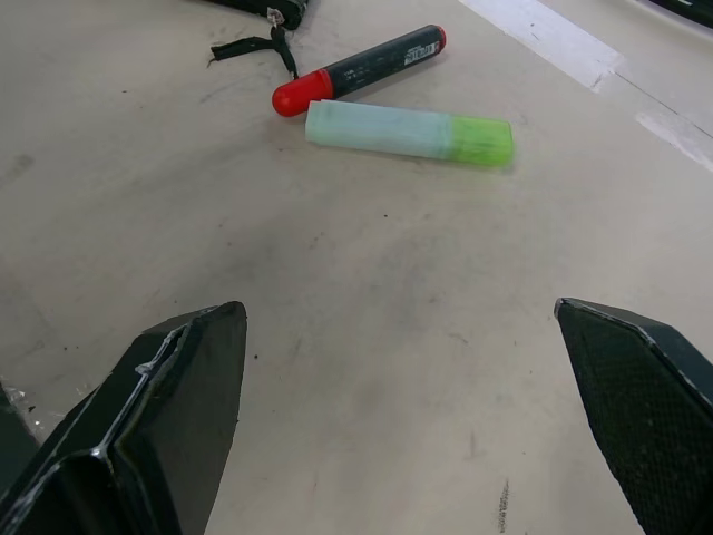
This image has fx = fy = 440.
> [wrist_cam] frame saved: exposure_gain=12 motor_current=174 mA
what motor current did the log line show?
the log shows a motor current of 174 mA.
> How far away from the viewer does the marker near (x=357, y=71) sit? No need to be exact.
Its depth is about 225mm.
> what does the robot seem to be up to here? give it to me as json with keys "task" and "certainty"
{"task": "possibly getting ready to pick up one of the pens lying ahead of the open gripper", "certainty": "low"}
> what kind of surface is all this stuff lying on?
it's a pale, smudged flat surface with small dark specks and scuffs.
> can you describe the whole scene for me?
two dark gripper fingers reach in from the bottom corners, open over a pale, scuffed surface. ahead of them lie a black marker with a red cap and a pale tube-shaped pen with a bright green cap. there's also a dark object with a strap-like bit at the top edge, and some whitish tape on the right.
